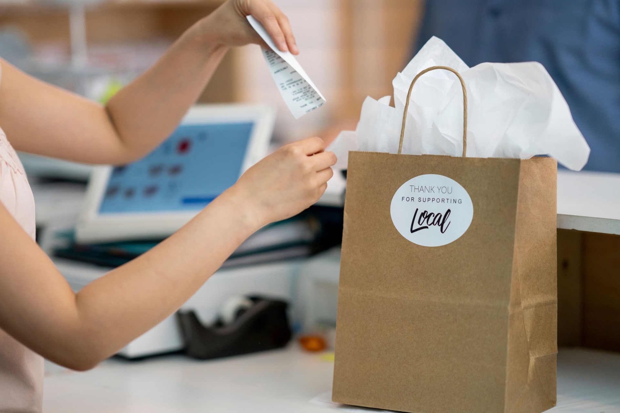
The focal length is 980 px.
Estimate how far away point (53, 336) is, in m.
1.00
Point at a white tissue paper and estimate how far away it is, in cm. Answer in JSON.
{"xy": [491, 111], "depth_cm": 108.8}
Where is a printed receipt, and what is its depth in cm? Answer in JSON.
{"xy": [289, 76], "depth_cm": 116.4}
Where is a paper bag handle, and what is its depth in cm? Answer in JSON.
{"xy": [410, 96], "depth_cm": 112.5}
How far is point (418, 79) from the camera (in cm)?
114.0
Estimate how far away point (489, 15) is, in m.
1.99
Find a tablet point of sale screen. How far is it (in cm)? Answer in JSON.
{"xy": [181, 170], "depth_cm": 161.5}
